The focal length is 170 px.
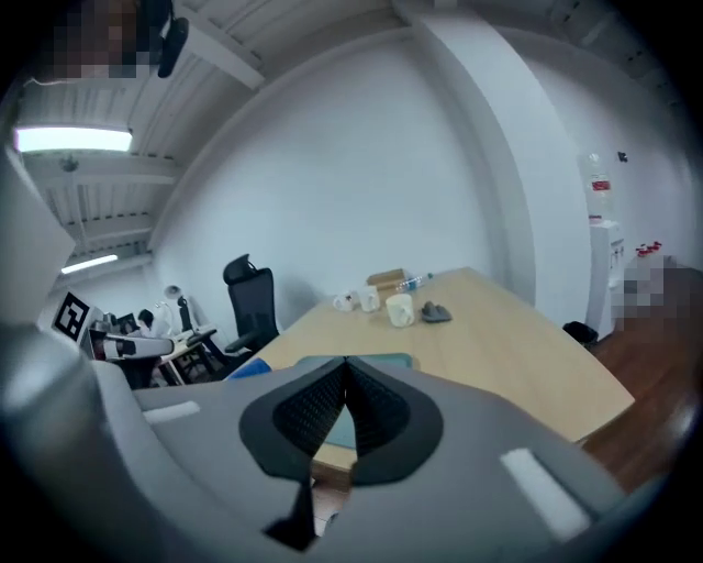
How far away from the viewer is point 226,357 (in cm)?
102.6

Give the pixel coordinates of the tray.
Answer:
[385,361]

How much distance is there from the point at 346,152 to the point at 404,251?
0.76 m

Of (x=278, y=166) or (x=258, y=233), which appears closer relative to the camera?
(x=278, y=166)

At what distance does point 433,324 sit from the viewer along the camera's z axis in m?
0.49

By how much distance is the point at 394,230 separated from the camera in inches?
39.05

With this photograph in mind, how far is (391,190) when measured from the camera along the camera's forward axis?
933 millimetres

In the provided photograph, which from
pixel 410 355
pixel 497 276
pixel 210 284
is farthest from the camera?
pixel 210 284

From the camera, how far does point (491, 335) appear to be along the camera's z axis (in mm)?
339

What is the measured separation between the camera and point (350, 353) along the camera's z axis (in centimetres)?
49.5

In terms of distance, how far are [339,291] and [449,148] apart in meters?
1.21

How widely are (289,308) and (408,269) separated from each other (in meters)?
1.03

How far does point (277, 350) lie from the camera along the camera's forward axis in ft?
2.11

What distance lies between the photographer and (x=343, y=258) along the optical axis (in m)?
1.15

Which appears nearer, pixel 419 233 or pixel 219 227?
pixel 419 233

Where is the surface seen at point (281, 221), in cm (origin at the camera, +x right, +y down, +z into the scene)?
(-54.4, -44.8, 120.9)

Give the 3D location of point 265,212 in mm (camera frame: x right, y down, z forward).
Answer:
(-710, -545, 1230)

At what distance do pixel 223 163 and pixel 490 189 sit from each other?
2.27 m
